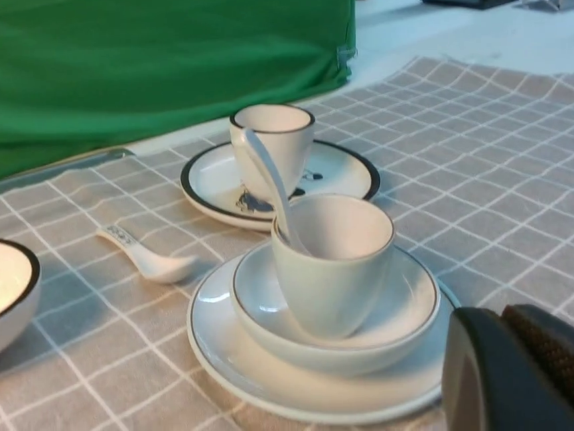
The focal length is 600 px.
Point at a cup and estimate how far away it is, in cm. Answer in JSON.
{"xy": [330, 279], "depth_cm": 34.0}
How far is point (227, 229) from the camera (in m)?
0.524
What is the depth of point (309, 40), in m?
0.847
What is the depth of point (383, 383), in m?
0.354
